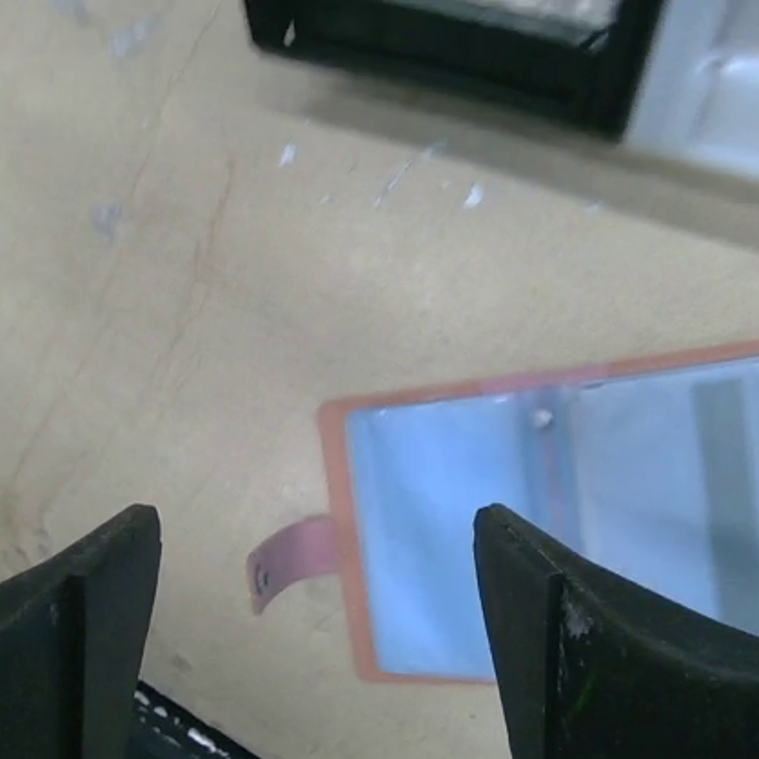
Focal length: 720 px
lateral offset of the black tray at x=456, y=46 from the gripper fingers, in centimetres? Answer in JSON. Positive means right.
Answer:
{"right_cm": 3.8}
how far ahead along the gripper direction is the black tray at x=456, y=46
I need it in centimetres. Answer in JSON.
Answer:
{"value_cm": 12.5}
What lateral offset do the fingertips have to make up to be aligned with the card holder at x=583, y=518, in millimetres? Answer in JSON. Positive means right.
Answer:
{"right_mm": 84}
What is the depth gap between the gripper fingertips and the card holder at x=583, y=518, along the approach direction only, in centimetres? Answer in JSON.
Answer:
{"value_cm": 4.2}
